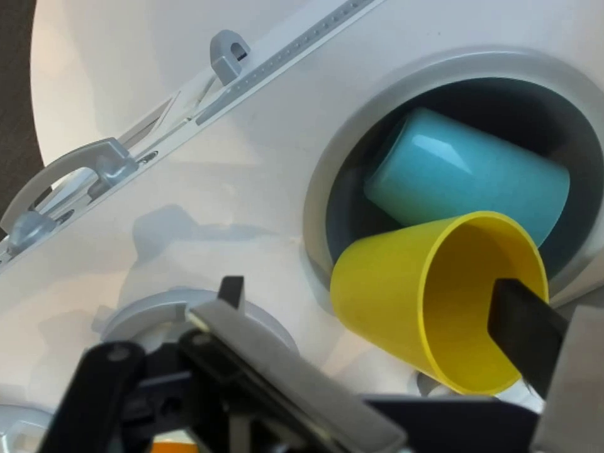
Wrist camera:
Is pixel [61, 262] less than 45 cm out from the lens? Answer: Yes
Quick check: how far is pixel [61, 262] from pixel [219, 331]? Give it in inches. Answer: 7.0 in
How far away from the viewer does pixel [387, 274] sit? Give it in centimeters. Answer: 20.2 cm
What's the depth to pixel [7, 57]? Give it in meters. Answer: 1.251 m
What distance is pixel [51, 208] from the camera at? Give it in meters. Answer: 0.362 m
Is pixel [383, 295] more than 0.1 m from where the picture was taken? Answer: Yes
